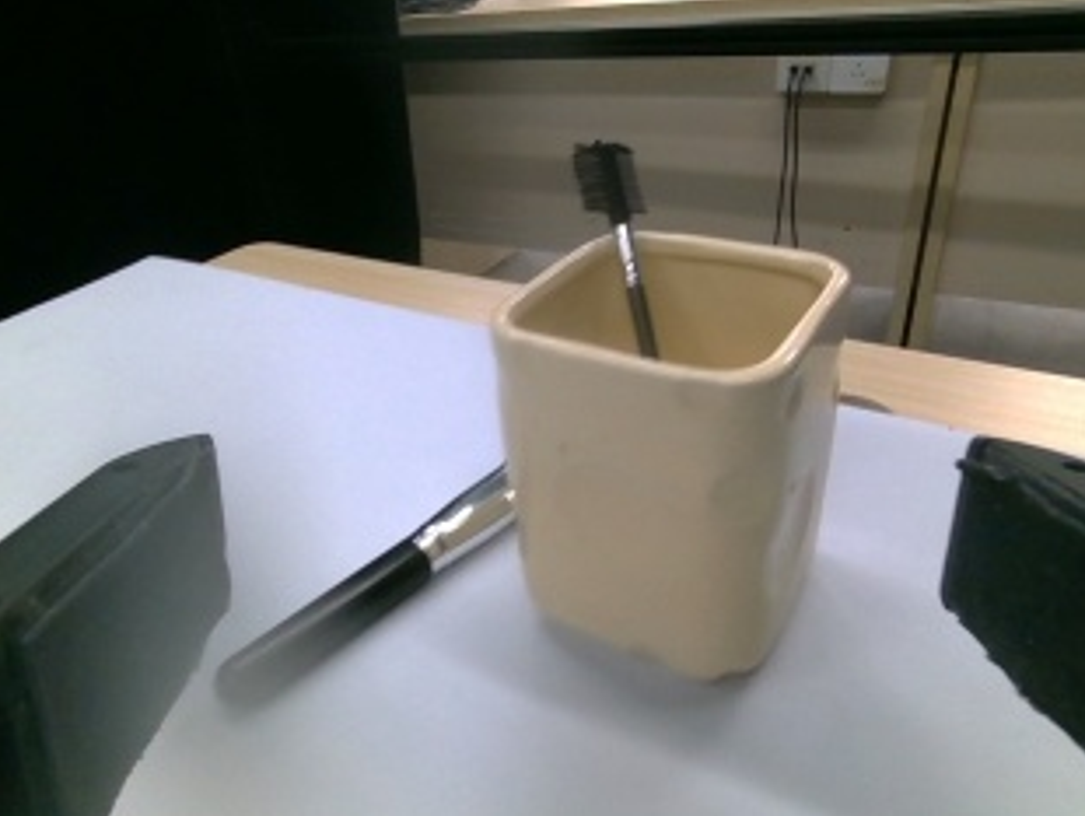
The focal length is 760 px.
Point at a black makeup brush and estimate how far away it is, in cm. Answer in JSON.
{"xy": [376, 583], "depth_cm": 26.0}
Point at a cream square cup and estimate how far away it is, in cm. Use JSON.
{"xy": [666, 464], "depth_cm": 18.4}
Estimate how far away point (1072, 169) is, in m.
1.17
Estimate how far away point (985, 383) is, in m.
0.38
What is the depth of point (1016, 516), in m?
0.08
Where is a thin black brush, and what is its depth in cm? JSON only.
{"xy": [621, 229], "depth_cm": 24.2}
